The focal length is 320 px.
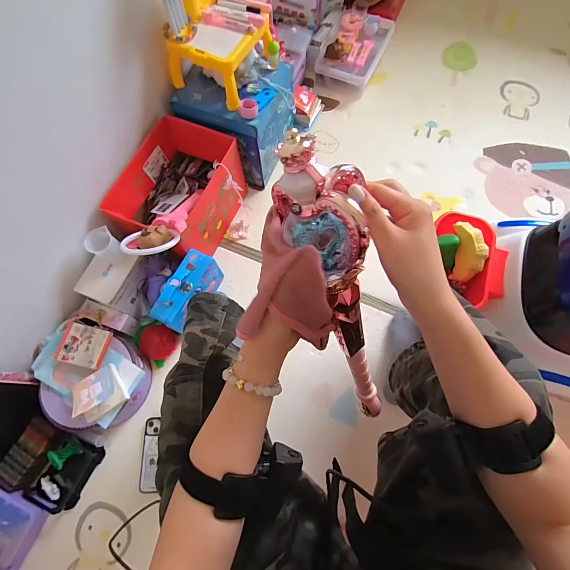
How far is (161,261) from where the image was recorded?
74.7 centimetres

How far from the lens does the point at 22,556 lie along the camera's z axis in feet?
2.174

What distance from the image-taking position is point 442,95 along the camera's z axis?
40.14 inches

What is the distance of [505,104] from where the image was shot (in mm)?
1014

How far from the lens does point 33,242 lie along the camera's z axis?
62.0cm

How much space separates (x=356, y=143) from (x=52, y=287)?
883 millimetres

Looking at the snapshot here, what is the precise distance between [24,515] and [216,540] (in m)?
0.650

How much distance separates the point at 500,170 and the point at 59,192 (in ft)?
3.666

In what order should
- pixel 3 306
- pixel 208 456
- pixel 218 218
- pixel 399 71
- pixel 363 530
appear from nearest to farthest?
pixel 208 456, pixel 363 530, pixel 3 306, pixel 218 218, pixel 399 71

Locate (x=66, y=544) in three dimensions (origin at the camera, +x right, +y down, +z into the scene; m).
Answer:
(-0.471, 0.558, 0.690)

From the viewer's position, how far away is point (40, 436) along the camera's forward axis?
70.6cm

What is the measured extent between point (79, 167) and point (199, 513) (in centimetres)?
68.6

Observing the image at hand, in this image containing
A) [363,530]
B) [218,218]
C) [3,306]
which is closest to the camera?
[363,530]

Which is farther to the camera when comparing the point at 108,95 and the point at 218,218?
the point at 218,218

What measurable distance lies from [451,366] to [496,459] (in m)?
0.077

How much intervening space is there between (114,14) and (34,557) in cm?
111.6

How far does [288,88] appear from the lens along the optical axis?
2.688 feet

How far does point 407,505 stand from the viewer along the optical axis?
14.00 inches

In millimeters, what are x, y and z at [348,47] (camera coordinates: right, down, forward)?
(194, -723, 976)

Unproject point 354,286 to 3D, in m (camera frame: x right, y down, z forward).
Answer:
(0.069, 0.001, 0.317)

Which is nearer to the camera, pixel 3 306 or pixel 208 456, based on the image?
pixel 208 456

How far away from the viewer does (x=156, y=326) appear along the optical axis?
0.811 meters

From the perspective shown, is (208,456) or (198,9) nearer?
(208,456)
